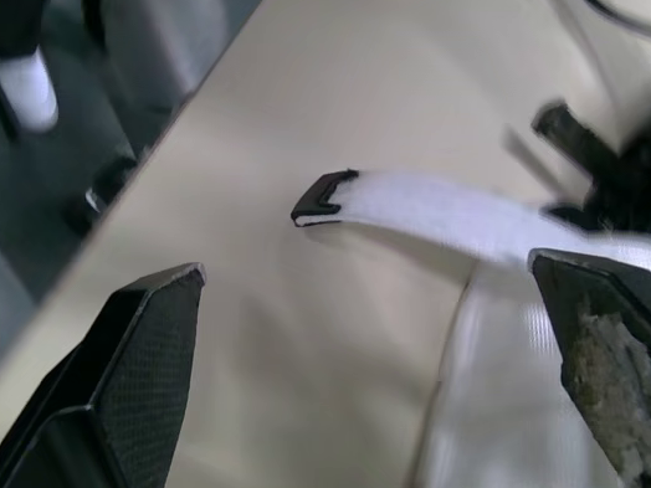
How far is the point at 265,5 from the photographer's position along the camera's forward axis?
0.517 ft

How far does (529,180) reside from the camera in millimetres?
207

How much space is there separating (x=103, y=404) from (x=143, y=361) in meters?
0.011

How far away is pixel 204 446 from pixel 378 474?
0.051m

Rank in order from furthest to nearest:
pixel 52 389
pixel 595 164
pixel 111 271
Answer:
pixel 595 164 > pixel 111 271 > pixel 52 389

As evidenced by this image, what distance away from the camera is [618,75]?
27.4 cm

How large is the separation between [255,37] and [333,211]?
0.219 ft

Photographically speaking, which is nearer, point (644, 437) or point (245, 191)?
point (644, 437)

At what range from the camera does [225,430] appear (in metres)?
0.117

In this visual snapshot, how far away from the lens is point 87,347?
6.7 centimetres

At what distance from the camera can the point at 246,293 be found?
12.9 centimetres

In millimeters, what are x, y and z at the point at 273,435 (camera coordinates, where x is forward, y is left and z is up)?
(123, 13, -49)

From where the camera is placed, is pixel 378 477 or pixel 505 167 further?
pixel 505 167

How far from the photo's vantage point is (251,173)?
140mm

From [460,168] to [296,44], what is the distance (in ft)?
0.249

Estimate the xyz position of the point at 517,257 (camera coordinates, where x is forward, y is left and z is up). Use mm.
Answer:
(123, -48, -4)

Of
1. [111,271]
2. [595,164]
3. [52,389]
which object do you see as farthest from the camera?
[595,164]

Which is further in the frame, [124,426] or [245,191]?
[245,191]

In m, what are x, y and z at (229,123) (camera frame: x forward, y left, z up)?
(0.140, 0.028, 0.035)

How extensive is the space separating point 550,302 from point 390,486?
0.074 m

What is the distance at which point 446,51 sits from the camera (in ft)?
0.653

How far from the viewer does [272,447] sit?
0.399 feet
